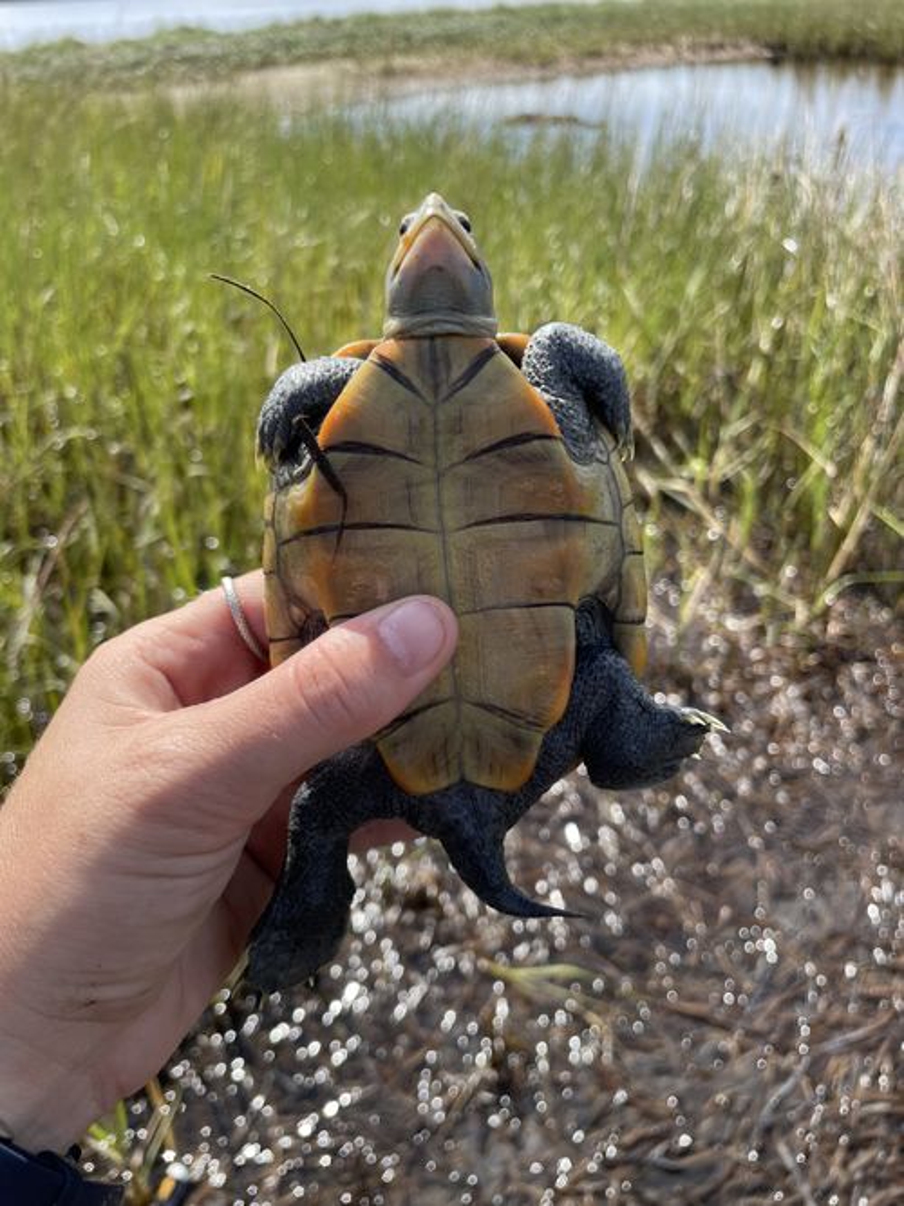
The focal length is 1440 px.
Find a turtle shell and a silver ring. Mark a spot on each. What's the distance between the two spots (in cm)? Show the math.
Turtle shell: pixel (460, 546), depth ≈ 26.8 cm
Silver ring: pixel (241, 619), depth ≈ 34.9 cm
Gap in the image plane ≈ 5.4 cm
Depth gap = 34.9 − 26.8 = 8.1 cm
Total distance = √(gap in the image plane² + depth gap²) = √(5.4² + 8.1²) = 9.7 cm
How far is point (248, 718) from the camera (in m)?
0.259
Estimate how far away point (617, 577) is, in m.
0.286
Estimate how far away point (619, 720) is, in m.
0.290
